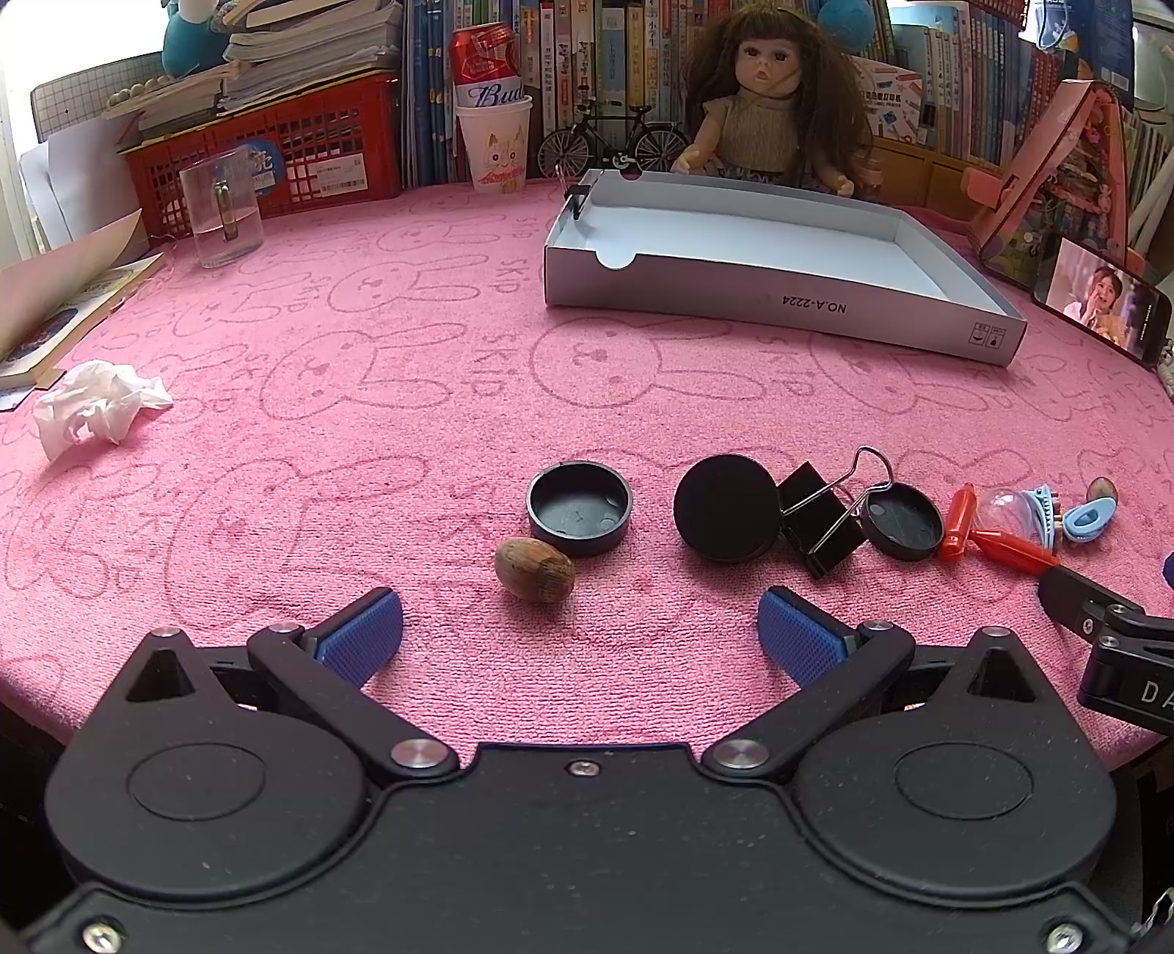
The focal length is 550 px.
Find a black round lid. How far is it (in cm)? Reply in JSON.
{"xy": [727, 498], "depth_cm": 16.4}
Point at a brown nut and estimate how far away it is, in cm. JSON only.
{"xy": [540, 574], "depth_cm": 14.9}
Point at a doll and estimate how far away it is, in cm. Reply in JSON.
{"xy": [772, 97], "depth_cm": 42.3}
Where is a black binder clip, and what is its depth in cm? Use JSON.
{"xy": [821, 528], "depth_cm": 16.4}
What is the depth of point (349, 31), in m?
0.396
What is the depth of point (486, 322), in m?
0.286
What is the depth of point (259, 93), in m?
0.422
